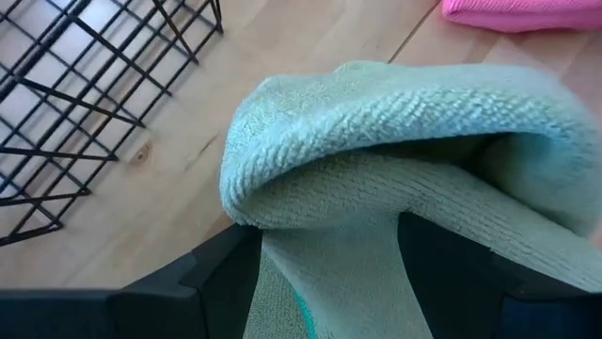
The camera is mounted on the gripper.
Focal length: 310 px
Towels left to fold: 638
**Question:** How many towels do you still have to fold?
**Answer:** 638 towels

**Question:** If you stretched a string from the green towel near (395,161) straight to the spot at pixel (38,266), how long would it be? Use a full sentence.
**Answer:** distance from the green towel near (395,161) to the spot at pixel (38,266) is roughly 8.5 inches

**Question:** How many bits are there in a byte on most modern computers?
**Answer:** Eight bits

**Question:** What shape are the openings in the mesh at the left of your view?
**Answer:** Roughly square

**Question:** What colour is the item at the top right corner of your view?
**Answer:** Bright pink

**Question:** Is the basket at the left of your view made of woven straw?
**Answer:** No, it's made of black wire mesh.

